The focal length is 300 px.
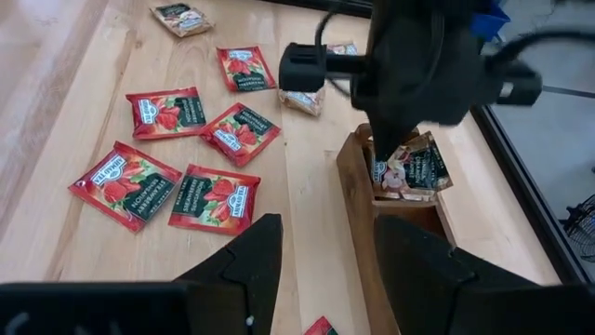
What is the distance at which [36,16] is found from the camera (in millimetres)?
369

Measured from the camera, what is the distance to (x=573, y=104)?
2.240 metres

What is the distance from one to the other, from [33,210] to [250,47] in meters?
0.306

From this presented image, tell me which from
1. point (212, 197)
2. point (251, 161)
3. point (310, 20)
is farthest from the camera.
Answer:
point (310, 20)

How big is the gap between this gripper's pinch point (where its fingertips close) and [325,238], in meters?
0.194

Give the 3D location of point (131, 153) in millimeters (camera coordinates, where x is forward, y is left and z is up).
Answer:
(288, 162, 15)

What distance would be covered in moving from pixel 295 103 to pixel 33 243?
287 mm

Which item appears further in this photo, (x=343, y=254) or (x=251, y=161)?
(x=251, y=161)

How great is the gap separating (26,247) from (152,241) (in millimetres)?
91

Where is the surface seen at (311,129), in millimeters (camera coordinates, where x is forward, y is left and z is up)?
(370, -16, 47)

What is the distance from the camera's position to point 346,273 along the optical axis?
0.923 ft

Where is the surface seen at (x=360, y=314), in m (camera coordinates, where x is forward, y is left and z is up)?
(0.263, -0.054, -0.128)

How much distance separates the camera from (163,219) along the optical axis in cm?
27.0

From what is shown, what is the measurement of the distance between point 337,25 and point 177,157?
36.7 centimetres

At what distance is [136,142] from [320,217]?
0.203 m

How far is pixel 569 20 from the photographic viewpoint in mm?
3034

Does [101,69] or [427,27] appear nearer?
[427,27]

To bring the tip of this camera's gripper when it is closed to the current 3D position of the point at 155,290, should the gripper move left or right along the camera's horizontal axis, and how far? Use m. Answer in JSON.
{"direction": "left", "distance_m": 0.027}

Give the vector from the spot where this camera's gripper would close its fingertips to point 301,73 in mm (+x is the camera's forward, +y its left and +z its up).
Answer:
(100, 9, 84)

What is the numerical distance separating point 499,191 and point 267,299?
0.407 m

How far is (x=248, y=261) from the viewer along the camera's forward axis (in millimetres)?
67

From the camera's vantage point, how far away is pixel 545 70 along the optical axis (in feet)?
8.017

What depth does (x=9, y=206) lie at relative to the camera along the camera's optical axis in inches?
9.73

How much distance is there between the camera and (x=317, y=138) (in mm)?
365

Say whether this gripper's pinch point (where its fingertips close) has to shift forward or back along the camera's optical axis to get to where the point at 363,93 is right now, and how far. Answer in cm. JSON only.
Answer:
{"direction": "forward", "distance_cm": 11.0}

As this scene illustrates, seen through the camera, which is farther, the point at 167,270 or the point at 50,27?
the point at 50,27

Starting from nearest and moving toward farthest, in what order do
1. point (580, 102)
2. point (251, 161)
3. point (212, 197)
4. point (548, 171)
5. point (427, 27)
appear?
1. point (427, 27)
2. point (212, 197)
3. point (251, 161)
4. point (548, 171)
5. point (580, 102)
